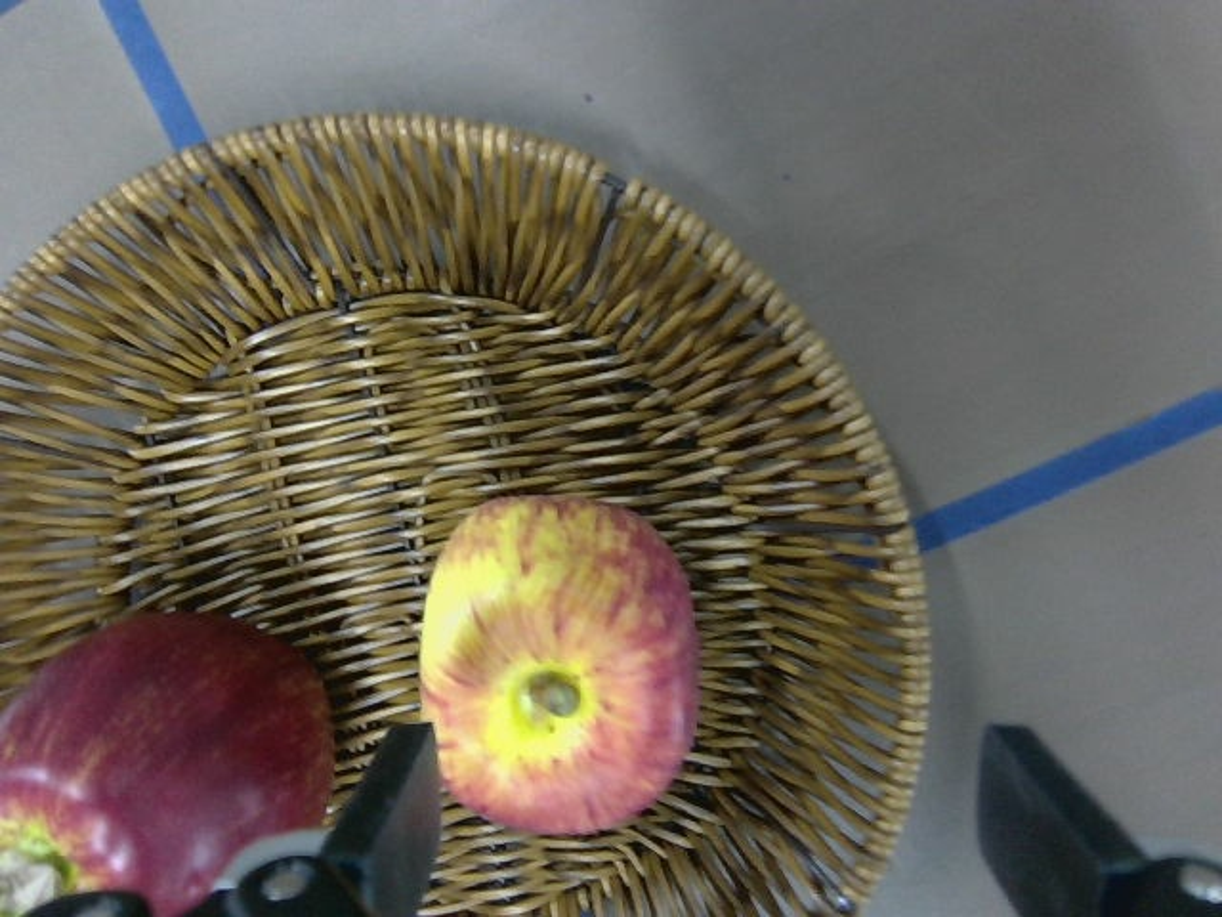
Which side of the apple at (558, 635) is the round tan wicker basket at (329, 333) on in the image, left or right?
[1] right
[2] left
[2]

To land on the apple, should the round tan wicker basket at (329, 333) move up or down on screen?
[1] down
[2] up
[1]

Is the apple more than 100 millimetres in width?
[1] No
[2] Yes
[1]

